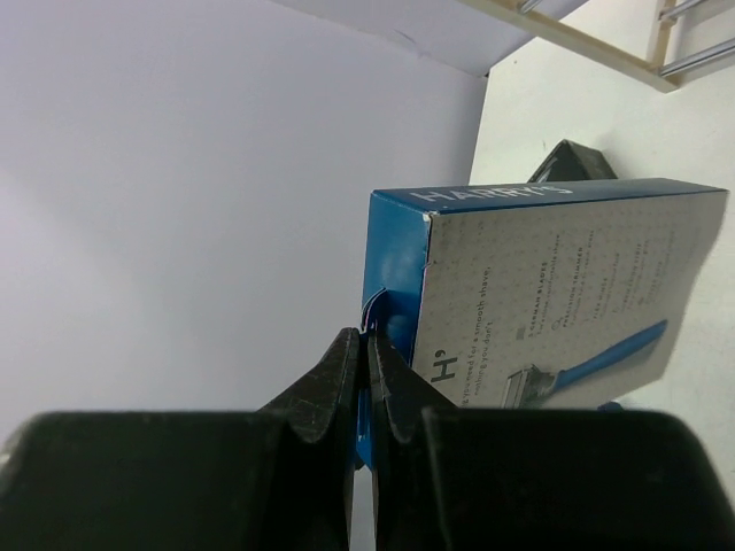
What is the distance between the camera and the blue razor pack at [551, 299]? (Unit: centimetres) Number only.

16.3

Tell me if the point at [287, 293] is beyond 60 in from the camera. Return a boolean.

False

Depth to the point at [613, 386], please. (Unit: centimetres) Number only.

21.0

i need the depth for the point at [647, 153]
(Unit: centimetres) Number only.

45.6

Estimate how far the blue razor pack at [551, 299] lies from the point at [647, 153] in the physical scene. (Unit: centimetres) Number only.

39.0

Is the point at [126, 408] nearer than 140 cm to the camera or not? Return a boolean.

True

